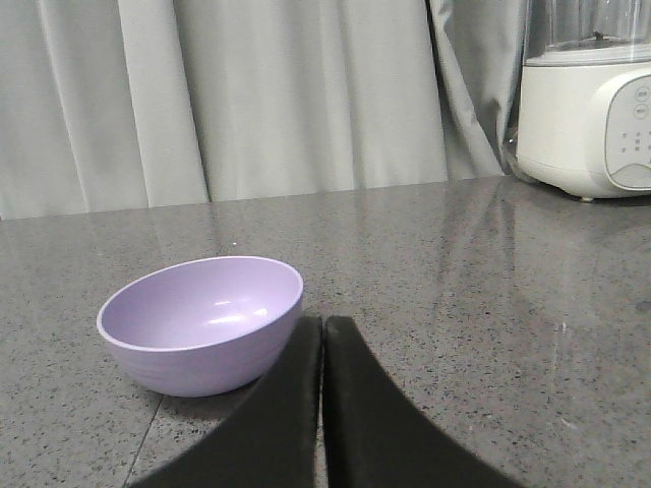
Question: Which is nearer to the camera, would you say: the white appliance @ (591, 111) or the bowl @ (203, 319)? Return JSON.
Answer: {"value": "bowl"}

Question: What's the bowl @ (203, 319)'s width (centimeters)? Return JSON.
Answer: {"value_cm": 11}

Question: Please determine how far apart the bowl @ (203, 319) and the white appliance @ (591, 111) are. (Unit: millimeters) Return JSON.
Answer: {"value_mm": 484}

